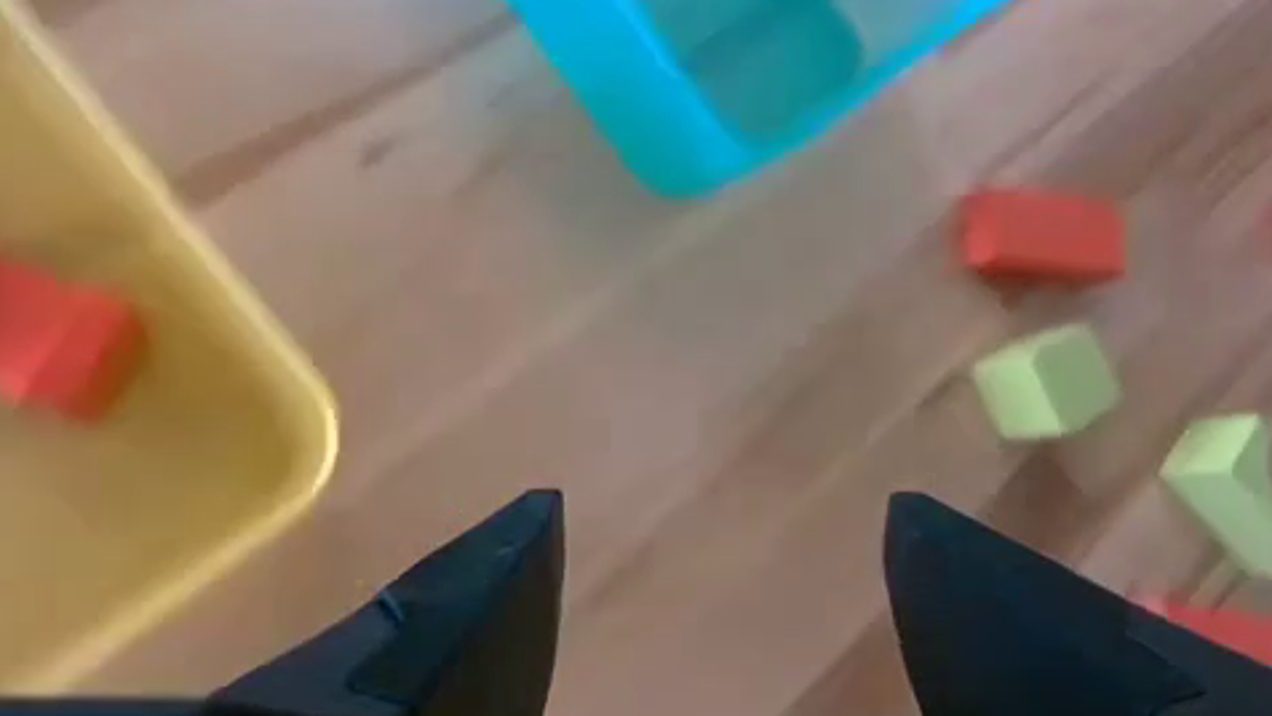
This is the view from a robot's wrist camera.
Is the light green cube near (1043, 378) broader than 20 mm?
yes
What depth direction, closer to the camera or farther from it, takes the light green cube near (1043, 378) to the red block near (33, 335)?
closer
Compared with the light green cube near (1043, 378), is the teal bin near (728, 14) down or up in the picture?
up
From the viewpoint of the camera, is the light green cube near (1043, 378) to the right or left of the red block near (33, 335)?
right
